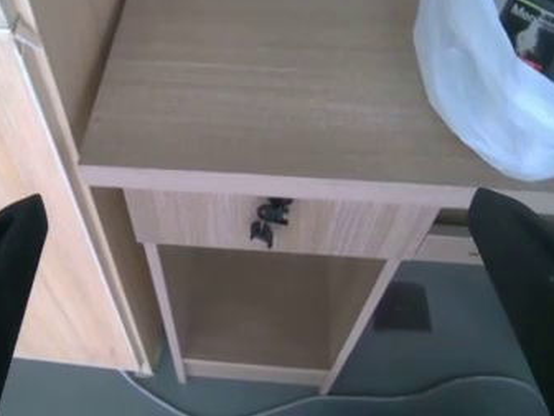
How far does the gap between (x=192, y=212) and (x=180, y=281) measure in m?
0.342

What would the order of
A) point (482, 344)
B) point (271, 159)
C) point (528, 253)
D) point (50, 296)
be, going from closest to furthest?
1. point (528, 253)
2. point (271, 159)
3. point (50, 296)
4. point (482, 344)

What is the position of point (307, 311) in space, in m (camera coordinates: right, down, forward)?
(0.051, 0.186, 1.000)

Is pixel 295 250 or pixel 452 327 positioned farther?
pixel 452 327

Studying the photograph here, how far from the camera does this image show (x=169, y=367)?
1.042 m

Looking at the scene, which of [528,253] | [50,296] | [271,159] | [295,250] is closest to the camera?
[528,253]

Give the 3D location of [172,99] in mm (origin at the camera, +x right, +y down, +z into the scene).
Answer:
(-94, -95, 486)

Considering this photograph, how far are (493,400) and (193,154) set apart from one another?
0.874 meters

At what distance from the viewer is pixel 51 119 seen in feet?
1.463

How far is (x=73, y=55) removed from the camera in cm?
46.3

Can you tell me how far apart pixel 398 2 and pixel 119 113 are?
1.018 feet

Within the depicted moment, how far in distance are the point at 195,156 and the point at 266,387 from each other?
703mm

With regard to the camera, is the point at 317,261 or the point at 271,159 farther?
the point at 317,261

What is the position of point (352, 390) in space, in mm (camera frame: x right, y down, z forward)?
(137, 344, 1051)

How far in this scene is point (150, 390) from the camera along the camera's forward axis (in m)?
1.013

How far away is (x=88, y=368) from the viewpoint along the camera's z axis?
1029 millimetres

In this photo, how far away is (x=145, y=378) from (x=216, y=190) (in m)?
0.694

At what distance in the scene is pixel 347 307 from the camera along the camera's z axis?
0.826 meters

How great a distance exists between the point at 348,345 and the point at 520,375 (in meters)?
0.478

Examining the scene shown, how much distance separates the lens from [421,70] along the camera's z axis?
19.25 inches

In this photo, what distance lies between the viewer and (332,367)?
91.4cm

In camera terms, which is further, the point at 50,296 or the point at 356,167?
the point at 50,296

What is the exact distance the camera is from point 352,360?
3.561 feet
